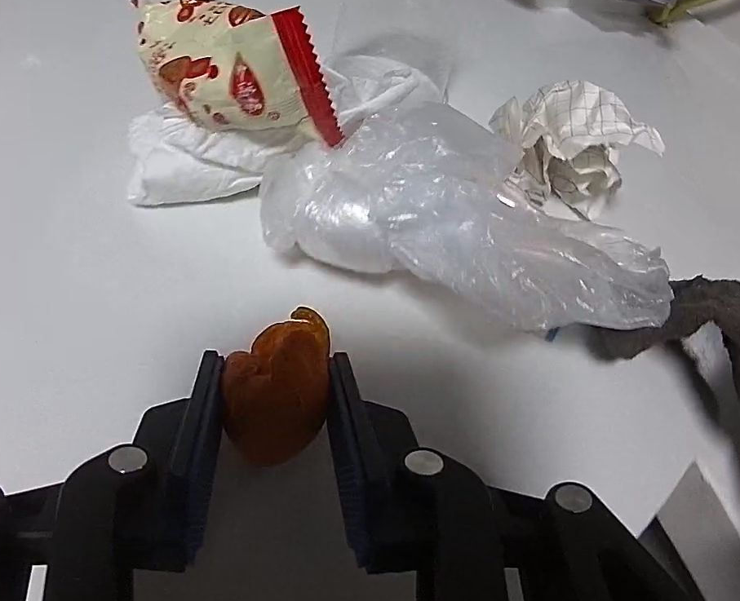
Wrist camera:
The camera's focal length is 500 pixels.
- Which of the orange peel at 275,395 and the point at 408,411 is at the greater distance from the camera?
- the point at 408,411
- Farther one, the point at 595,174 or the point at 310,520?
- the point at 595,174
- Looking at this photo, what's the depth of the point at 476,528 in inches?
- 2.7 inches
- camera to the point at 554,199 longer than camera to the point at 132,355? True or false?
- true
- What's the depth of the point at 37,295 in this frame in inches?
- 5.3 inches
